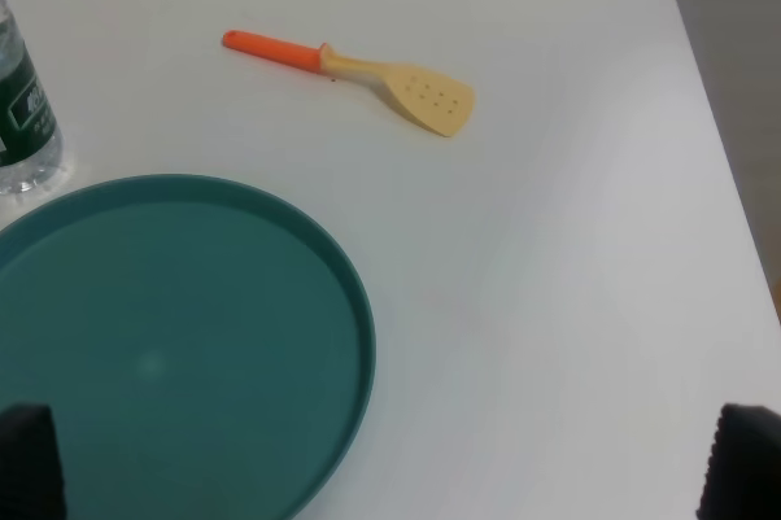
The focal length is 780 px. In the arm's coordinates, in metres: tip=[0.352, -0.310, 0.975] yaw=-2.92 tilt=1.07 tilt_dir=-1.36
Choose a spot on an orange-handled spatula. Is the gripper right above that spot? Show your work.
Orange-handled spatula: pixel (356, 71)
Where the gripper would land: below the picture
Gap right in the picture ≈ -0.007 m
Gap up in the picture ≈ 0.388 m
Picture right, in the arm's axes = (cos(yaw), sin(yaw)) = (cos(-2.92), sin(-2.92)) = (-0.976, -0.220)
Picture up, in the arm's axes = (-sin(yaw), cos(yaw)) = (0.220, -0.976)
Move = gap right × picture right + gap up × picture up = -0.007 × (-0.976, -0.220) + 0.388 × (0.220, -0.976) = (0.092, -0.377) m
Goal = tip + move = (0.352, -0.310) + (0.092, -0.377) = (0.444, -0.687) m
Length of the move = √(0.092² + (-0.377)²) = 0.388 m
Lined up (within 0.02 m)? 0.388 ≥ 0.02, so no
